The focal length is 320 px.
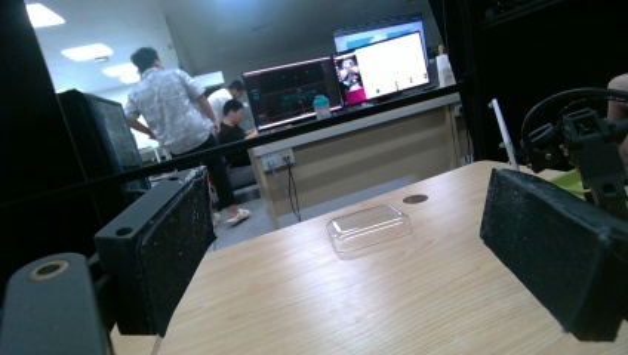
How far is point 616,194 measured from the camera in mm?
266

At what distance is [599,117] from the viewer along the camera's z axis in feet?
0.943

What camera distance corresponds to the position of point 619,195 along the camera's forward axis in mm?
266
